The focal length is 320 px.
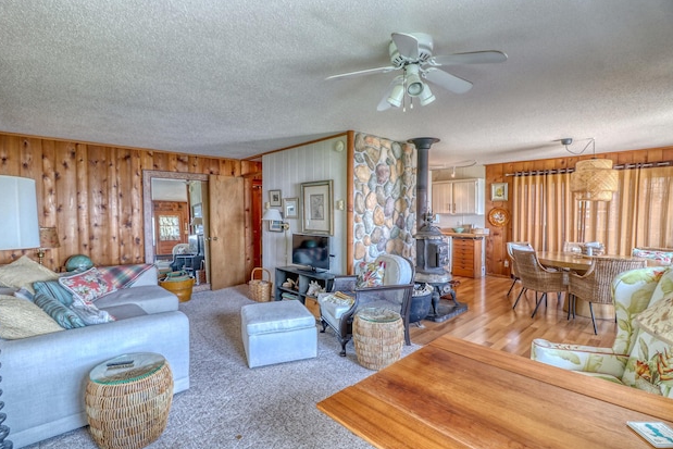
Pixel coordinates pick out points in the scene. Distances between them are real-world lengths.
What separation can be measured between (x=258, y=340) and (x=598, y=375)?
2339 mm

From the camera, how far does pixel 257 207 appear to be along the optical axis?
6534 millimetres

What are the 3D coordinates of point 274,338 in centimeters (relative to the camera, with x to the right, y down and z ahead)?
(-55, 101, 285)

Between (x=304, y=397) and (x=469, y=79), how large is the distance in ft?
8.85

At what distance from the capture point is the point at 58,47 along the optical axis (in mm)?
1982

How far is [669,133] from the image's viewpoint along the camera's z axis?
4142 millimetres

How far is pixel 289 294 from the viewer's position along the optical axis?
15.3 ft

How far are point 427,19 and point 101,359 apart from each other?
9.16 ft

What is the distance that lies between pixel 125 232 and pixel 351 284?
3.70 meters

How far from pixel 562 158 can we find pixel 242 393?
6.51m

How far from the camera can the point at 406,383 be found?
1.21m

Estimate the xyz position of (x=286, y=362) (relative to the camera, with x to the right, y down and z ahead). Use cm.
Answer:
(-45, 124, 291)

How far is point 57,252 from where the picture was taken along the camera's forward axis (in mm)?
4434

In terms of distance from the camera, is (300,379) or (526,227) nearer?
(300,379)

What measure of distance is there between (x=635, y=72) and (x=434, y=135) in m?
2.10

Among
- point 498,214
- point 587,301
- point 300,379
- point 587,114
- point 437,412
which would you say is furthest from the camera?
point 498,214

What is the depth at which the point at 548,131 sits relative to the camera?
4.04 m

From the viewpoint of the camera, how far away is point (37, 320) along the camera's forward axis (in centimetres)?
198

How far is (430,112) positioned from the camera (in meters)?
3.33

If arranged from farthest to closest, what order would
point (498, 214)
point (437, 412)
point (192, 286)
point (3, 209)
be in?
point (498, 214) > point (192, 286) > point (3, 209) > point (437, 412)

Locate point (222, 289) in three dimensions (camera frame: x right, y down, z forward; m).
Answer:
(-2.06, 1.18, 5.82)

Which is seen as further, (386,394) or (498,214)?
(498,214)

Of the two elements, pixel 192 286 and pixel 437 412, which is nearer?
pixel 437 412
